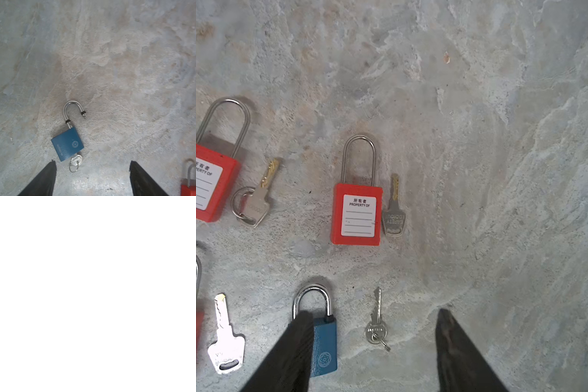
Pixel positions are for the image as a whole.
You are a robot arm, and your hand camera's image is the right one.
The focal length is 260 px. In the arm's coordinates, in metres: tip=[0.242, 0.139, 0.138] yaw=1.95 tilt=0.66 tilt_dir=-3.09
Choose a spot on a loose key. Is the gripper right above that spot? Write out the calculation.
Loose key: pixel (376, 329)
Where the gripper would land: (327, 267)
Error right in the image ~ 0.044 m
Error up in the image ~ -0.050 m
Image right, in the arm's axes = (cos(yaw), sin(yaw)) = (cos(1.95), sin(1.95)) = (-0.370, 0.929)
Image up, in the arm's axes = (-sin(yaw), cos(yaw)) = (-0.929, -0.370)
Move = error right * image right + error up * image up = 0.044 * (-0.370, 0.929) + (-0.050) * (-0.929, -0.370) = (0.030, 0.059) m
Target = tip + move = (0.242, 0.139) + (0.030, 0.059) = (0.272, 0.198) m
Length of the move = sqrt(0.030**2 + 0.059**2) = 0.066 m
Lined up (within 0.02 m)? 0.066 >= 0.02, so no
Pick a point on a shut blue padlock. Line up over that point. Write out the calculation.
Shut blue padlock: pixel (326, 348)
Where the gripper would land: (327, 267)
Error right in the image ~ 0.000 m
Error up in the image ~ -0.055 m
Image right, in the arm's axes = (cos(yaw), sin(yaw)) = (cos(1.95), sin(1.95)) = (-0.370, 0.929)
Image up, in the arm's axes = (-sin(yaw), cos(yaw)) = (-0.929, -0.370)
Move = error right * image right + error up * image up = 0.000 * (-0.370, 0.929) + (-0.055) * (-0.929, -0.370) = (0.051, 0.020) m
Target = tip + move = (0.242, 0.139) + (0.051, 0.020) = (0.293, 0.159) m
Length of the move = sqrt(0.051**2 + 0.020**2) = 0.055 m
Already lined up (within 0.02 m)? 0.055 >= 0.02, so no
